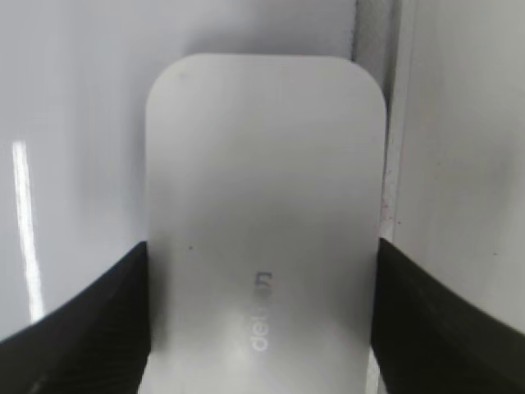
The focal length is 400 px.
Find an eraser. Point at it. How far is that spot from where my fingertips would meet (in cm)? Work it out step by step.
Where the fingertips would meet: at (260, 266), depth: about 12.1 cm
Eraser: at (264, 222), depth: about 10.2 cm
Forward = object depth - fingertip depth = 10.2 - 12.1 = -1.9 cm
Right of the fingertips: about 0.1 cm
Down from the fingertips: about -1.5 cm
Total distance = sqrt(forward^2 + right^2 + down^2) = sqrt((-1.9)^2 + 0.1^2 + (-1.5)^2) = 2.4 cm
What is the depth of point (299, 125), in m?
0.100
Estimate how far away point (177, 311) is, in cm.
10.6
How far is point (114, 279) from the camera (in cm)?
9.2
